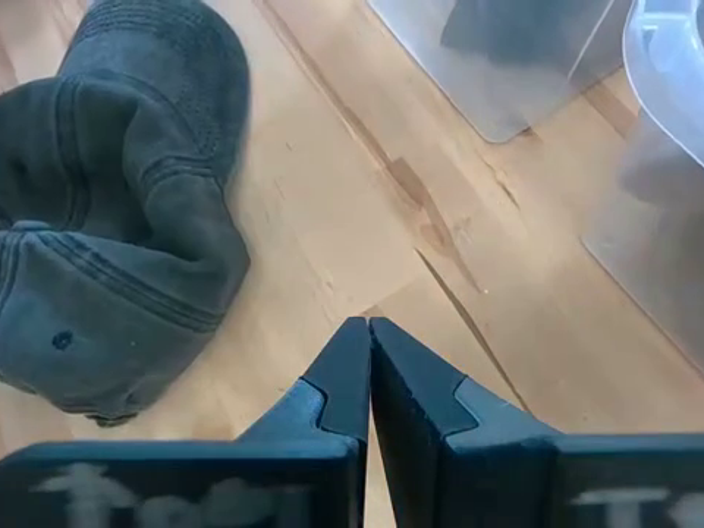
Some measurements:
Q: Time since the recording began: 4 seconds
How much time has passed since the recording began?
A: 4 seconds
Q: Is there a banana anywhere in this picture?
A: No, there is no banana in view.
Q: Looking at this photo, would you say the cap near (69, 277) is nearer to the camera than the spot at (175, 101)? (Y/N)
A: Y
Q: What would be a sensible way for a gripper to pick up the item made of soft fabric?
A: Pinch a fold of the fabric gently
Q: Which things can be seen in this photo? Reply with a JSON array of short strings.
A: ["dark cap", "translucent plastic containers", "wooden surface", "black gripper jaws"]
